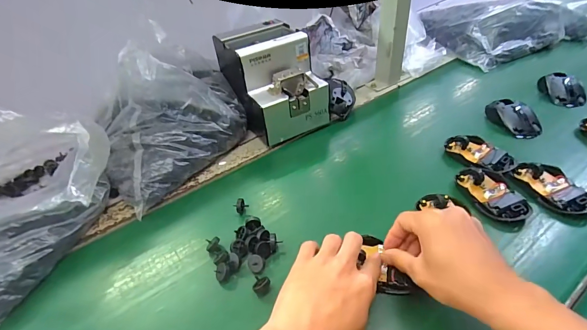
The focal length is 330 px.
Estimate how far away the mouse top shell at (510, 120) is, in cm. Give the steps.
Endpoints: (491, 102), (540, 134)
True size ≈ 9.7 cm
Apparent size = √((540 - 491)² + (134 - 102)²) = 59 px
Distance = focal length × true size / apparent size = 330 × 9.7 / 59 = 54.3 cm
